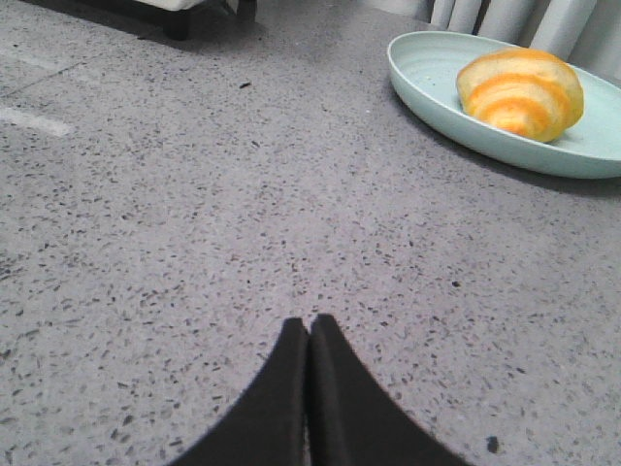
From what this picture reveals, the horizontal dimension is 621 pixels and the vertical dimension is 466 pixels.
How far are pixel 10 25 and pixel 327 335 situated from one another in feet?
1.107

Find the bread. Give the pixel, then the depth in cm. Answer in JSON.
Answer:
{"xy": [522, 94], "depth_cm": 30.2}

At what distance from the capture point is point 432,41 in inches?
16.37

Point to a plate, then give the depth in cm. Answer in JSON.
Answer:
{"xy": [438, 83], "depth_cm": 39.3}

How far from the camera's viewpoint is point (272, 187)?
23.5cm

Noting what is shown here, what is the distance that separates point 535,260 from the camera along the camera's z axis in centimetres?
23.3

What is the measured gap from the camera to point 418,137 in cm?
31.3

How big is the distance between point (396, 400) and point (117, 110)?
20.9 cm

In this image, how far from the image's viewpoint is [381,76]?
1.277 feet

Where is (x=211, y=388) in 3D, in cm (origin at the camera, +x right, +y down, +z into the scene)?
(-3.2, 5.1, 14.6)

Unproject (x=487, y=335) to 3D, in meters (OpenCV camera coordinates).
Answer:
(0.068, 0.044, 0.187)

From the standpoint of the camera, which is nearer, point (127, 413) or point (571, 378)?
point (127, 413)

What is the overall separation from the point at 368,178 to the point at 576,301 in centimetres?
11.6

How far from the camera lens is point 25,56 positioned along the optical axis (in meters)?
0.289

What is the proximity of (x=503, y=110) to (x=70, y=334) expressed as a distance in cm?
26.7

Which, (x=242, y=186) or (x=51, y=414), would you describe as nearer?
(x=51, y=414)

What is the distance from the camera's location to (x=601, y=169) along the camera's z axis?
0.282 metres

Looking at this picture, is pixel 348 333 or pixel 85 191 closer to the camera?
pixel 348 333

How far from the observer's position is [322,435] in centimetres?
7.6
